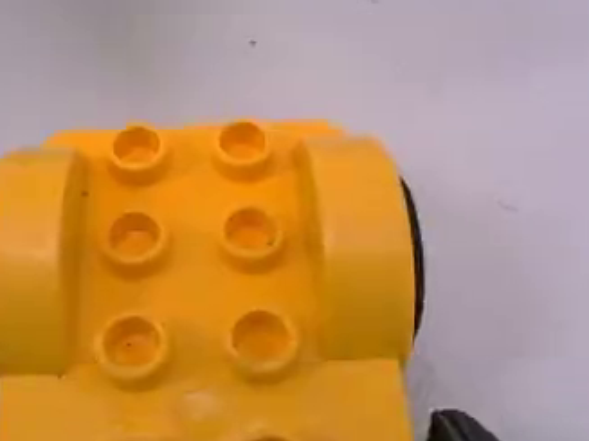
excess range of the spot at pixel 445,279 relative to the spot at pixel 299,380: 37 mm
closer to camera (the spot at pixel 543,161 vs the spot at pixel 27,175): The spot at pixel 27,175
the spot at pixel 22,130 observed depth: 136 mm
the spot at pixel 501,360 distance from viewpoint: 117 mm
